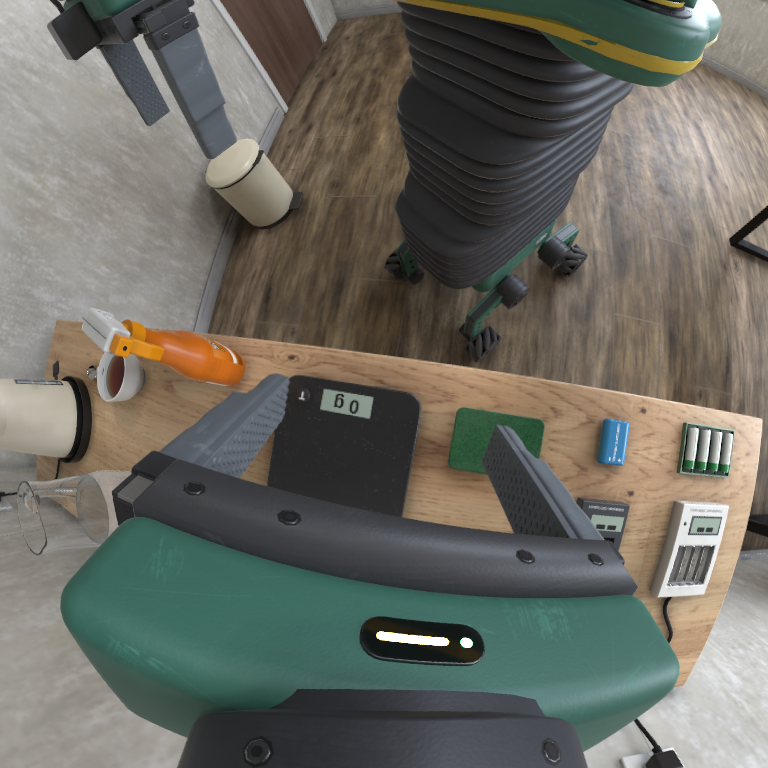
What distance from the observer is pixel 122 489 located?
0.219 feet

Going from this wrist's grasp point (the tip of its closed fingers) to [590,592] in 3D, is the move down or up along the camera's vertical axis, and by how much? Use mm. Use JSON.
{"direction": "down", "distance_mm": 24}

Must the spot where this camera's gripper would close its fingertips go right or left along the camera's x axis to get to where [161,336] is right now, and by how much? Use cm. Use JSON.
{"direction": "left", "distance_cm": 24.3}

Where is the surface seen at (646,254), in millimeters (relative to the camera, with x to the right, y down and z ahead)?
(1040, -513, 1077)

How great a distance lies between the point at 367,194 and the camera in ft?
4.442

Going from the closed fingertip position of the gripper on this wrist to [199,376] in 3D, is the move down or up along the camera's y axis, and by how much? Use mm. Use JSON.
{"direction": "up", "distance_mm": 29}

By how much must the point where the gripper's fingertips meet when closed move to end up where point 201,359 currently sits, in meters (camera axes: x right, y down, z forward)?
(-0.211, -0.048, 0.184)

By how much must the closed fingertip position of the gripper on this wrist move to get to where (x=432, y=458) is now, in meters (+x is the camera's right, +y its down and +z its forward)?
(0.051, 0.063, 0.205)

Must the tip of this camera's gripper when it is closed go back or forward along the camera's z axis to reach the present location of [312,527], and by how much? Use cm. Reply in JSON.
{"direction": "back", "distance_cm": 12.1}

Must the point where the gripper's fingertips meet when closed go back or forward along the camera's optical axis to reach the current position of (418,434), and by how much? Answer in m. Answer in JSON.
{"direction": "forward", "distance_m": 0.212}

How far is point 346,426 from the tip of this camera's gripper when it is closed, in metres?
0.219

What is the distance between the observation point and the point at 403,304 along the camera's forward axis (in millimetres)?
1258

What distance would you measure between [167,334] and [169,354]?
2.3cm

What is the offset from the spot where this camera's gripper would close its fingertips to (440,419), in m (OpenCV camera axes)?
(0.060, 0.020, 0.209)

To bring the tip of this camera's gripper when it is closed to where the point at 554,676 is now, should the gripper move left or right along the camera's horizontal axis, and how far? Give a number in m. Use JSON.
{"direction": "right", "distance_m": 0.023}

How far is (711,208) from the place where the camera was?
39.75 inches

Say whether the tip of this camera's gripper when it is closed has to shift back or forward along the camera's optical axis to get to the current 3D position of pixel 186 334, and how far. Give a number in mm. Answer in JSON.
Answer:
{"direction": "forward", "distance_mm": 189}

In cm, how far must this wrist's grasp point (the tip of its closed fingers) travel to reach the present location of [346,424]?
21.9

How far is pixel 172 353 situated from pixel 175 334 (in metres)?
0.027

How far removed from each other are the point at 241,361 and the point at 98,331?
0.212m
